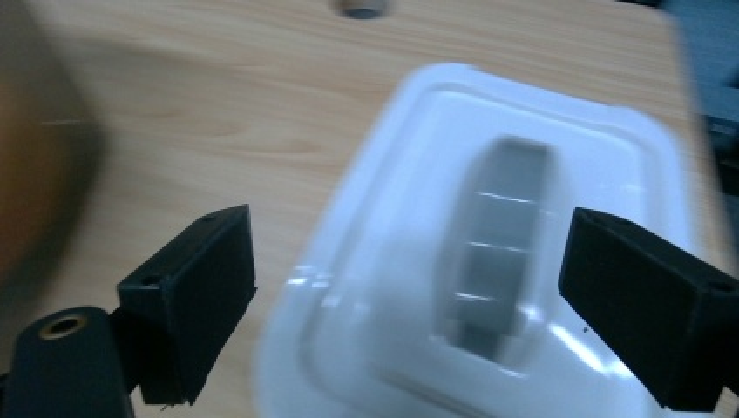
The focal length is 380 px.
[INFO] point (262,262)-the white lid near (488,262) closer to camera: white lid near (488,262)
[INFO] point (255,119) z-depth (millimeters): 236
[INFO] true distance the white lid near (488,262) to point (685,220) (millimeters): 136
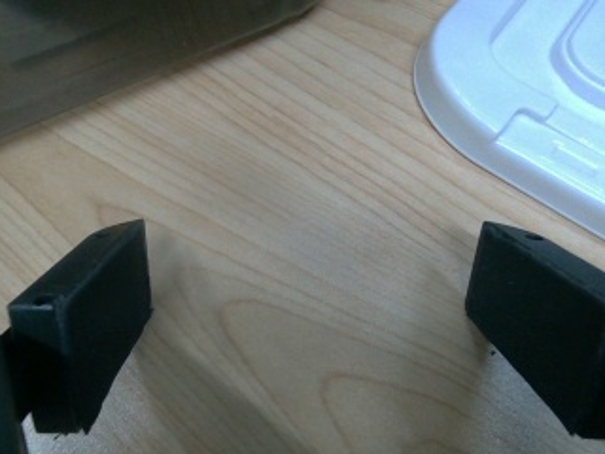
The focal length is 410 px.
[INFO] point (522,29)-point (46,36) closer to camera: point (46,36)
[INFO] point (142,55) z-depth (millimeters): 134
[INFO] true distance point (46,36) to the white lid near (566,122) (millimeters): 157
